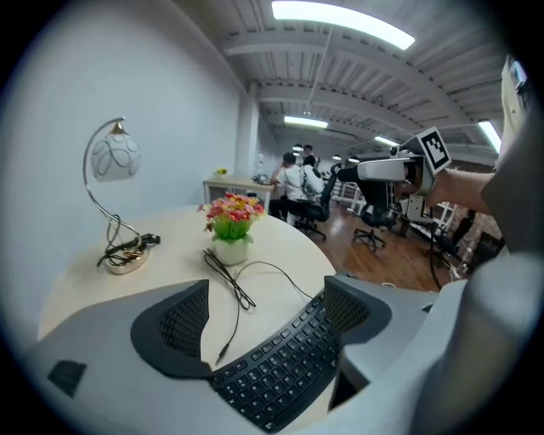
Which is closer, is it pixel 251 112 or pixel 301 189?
pixel 301 189

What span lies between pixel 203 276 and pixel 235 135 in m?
2.927

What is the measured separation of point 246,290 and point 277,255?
0.545 ft

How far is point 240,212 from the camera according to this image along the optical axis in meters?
0.312

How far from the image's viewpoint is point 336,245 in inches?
74.25

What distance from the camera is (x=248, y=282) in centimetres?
30.3

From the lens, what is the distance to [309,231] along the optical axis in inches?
88.44

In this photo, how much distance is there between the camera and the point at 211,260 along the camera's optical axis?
1.165 ft

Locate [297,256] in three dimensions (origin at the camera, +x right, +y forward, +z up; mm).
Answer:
(96, 420, -132)

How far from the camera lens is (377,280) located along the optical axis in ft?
4.016

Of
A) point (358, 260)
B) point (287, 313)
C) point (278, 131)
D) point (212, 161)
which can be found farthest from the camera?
point (278, 131)

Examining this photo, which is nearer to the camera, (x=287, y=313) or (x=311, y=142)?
(x=287, y=313)

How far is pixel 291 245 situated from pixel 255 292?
23.7 cm

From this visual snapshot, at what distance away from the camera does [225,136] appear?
205.2 cm

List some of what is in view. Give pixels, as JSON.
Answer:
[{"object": "keyboard", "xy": [280, 370]}]

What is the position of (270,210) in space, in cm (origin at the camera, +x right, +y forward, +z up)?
(2.0, 203.2, 11.2)

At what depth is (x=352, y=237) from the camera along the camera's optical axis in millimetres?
2191

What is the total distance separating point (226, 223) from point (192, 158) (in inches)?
62.24
